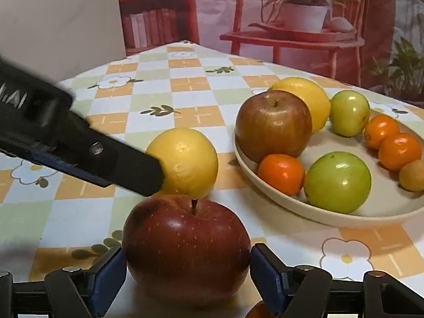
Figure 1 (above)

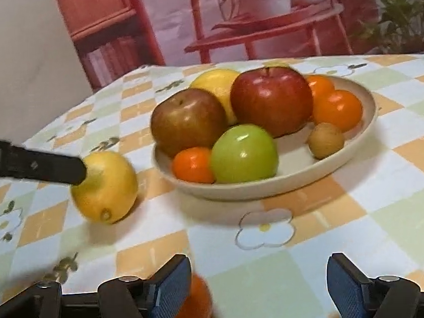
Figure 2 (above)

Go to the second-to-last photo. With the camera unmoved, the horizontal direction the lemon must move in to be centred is left.
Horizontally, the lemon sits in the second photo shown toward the left.
